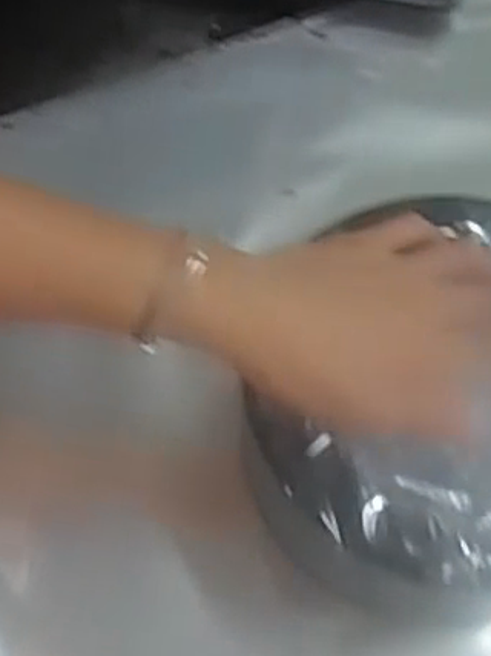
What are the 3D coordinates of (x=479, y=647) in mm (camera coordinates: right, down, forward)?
(117, 160, 494)

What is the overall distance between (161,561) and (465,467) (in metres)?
0.168

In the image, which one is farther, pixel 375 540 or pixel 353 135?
pixel 353 135

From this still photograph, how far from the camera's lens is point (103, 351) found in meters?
0.494

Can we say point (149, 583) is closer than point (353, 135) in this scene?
Yes

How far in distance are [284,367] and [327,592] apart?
0.153 m

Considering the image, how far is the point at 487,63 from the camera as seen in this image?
0.650 m

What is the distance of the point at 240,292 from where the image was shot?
421mm

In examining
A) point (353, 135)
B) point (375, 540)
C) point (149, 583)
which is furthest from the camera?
point (353, 135)

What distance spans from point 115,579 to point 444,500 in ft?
0.596

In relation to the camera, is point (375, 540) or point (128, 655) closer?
point (375, 540)

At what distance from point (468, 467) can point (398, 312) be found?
84 mm

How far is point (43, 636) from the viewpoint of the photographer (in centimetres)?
51.8

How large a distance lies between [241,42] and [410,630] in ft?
1.342

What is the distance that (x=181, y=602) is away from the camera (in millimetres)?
517

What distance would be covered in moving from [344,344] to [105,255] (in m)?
0.108

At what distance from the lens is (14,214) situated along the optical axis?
1.334 ft

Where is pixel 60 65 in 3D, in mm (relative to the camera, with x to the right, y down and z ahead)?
(-133, -188, 706)

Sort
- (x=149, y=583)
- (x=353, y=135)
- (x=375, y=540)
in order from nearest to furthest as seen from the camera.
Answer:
1. (x=375, y=540)
2. (x=149, y=583)
3. (x=353, y=135)

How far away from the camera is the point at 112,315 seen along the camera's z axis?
41.5cm

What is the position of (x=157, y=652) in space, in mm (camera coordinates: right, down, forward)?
(-47, 171, 517)

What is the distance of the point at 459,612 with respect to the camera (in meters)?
0.498

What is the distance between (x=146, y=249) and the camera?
0.409 meters
